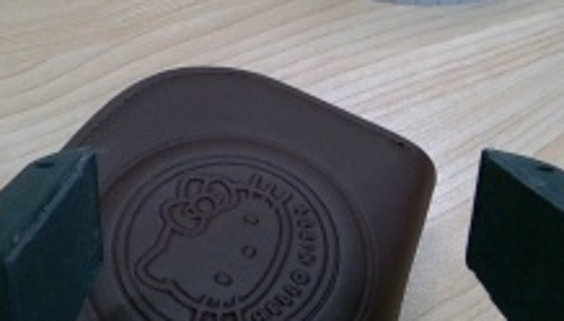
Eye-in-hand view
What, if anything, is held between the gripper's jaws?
Nothing; the jaws are open

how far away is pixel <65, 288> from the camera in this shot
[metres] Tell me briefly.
0.081 metres or so.

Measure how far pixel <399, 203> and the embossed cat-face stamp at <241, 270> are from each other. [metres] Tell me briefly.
The distance is about 0.042 metres.

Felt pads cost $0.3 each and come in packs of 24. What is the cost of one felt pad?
$0.3

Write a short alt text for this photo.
A dark brown item embossed with a Hello Kitty design lies on a light wood-grain surface between two gripper jaws.

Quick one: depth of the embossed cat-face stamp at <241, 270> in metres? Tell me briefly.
0.118 metres.

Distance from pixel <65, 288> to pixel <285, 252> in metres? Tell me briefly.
Best guess: 0.053 metres.

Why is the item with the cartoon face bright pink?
It isn't bright pink; it is dark brown.

